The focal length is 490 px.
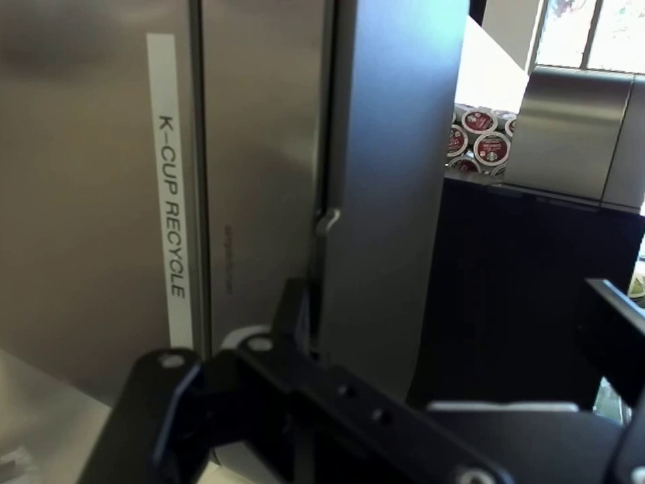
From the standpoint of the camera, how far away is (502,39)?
3.430 metres

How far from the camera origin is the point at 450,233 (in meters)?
0.426

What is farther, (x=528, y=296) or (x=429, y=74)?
(x=528, y=296)

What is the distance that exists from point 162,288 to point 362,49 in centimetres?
12.8

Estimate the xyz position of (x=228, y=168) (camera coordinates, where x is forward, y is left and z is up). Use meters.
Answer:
(0.170, 0.032, 0.025)

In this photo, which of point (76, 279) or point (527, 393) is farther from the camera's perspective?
point (527, 393)

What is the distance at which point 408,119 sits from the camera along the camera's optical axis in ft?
0.614

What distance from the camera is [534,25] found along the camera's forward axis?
3.315 metres

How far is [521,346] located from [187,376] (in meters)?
0.382

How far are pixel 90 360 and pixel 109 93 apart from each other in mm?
138

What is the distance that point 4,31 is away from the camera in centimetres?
20.6

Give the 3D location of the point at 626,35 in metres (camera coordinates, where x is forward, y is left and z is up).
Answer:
(3.198, -2.032, 1.379)

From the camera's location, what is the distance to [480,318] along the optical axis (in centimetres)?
43.3

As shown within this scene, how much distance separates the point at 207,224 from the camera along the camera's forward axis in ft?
0.607

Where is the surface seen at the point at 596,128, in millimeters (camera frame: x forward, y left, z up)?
(437, -250, 104)

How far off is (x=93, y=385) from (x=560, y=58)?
3855 millimetres

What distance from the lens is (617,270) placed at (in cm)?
37.1

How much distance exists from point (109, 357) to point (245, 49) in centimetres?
16.9

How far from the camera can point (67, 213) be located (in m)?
0.224

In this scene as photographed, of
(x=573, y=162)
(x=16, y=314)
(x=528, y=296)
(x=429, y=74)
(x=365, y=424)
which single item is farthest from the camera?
(x=573, y=162)

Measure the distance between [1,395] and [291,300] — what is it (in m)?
0.256

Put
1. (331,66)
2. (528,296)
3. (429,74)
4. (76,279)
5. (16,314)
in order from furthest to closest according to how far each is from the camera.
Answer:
(528,296) > (16,314) > (76,279) > (429,74) > (331,66)

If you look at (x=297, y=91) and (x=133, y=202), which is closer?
(x=297, y=91)
